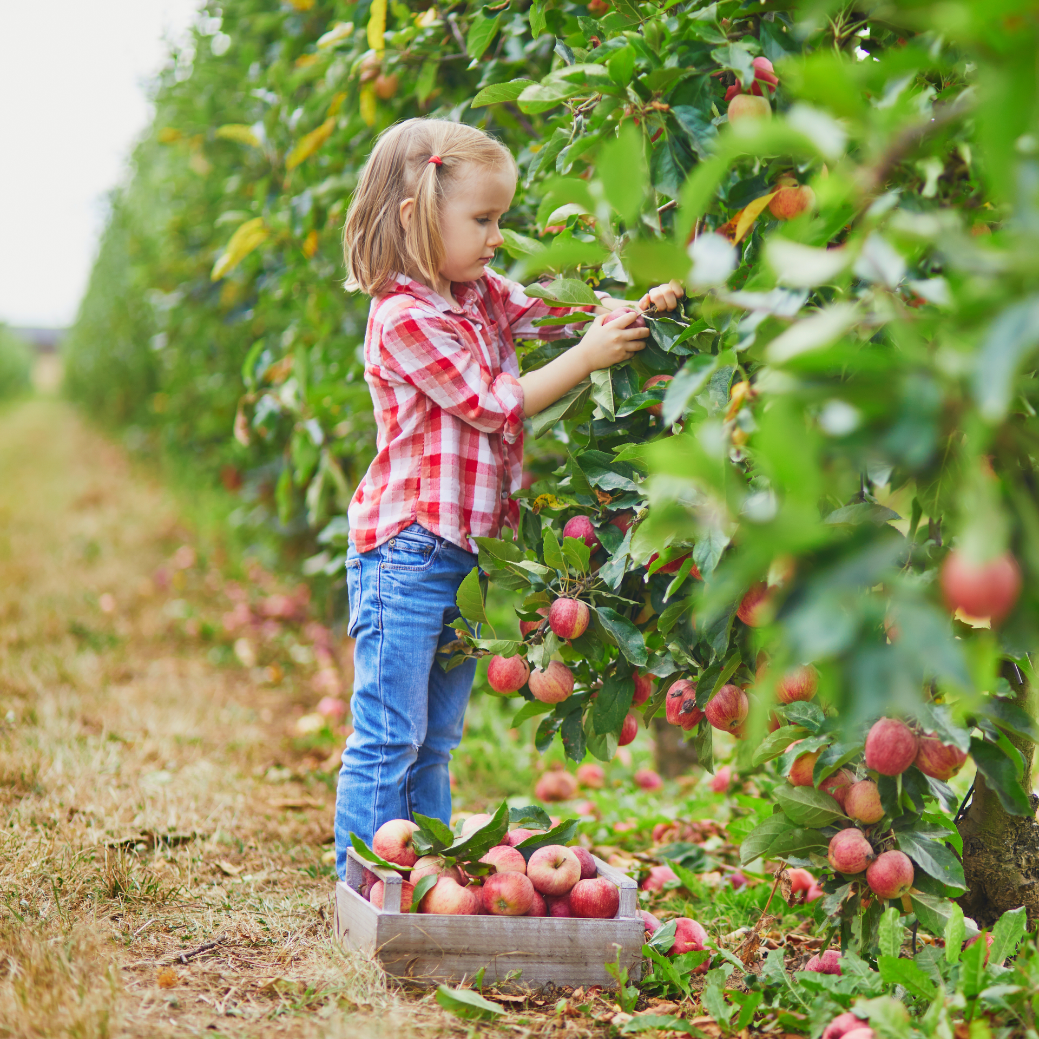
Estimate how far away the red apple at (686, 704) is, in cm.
364.8
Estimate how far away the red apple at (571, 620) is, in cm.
362.9
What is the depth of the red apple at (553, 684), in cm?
368.4
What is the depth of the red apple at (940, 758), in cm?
339.0
